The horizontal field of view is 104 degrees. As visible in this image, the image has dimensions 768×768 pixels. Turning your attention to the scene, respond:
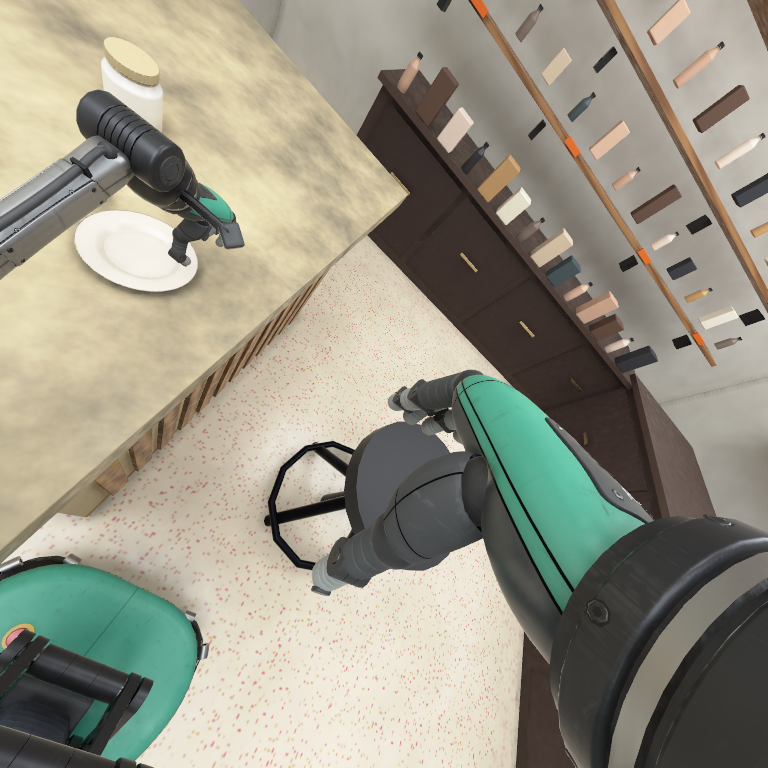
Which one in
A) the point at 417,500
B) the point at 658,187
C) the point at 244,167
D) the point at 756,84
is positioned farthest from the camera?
the point at 658,187

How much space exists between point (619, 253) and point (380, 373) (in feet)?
8.516

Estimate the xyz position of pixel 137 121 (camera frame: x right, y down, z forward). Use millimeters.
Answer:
(-226, -241, 271)

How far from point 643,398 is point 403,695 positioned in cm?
252.4

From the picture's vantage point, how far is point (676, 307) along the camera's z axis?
2209 mm

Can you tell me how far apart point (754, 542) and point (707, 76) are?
3.420 metres

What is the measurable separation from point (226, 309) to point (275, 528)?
964 millimetres

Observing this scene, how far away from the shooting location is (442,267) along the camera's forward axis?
2.346 metres

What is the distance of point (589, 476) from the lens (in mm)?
79

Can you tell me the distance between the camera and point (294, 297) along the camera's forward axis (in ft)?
2.306

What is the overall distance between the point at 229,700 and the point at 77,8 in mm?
1884

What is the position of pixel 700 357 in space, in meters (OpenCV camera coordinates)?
(3.298, -0.276, 3.072)

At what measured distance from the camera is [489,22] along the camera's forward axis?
5.324ft

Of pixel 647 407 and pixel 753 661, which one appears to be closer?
pixel 753 661

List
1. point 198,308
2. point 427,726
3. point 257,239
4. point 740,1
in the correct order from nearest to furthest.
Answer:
point 198,308 < point 257,239 < point 427,726 < point 740,1

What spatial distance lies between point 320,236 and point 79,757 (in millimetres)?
966

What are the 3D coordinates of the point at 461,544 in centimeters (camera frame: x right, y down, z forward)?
(2.5, 5.2, 9.6)

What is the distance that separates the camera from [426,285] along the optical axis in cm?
250.6

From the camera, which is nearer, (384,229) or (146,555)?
(146,555)

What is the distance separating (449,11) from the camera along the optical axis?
2.125m

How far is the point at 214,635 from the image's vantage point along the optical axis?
1031mm

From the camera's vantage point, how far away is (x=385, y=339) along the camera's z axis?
6.861 feet
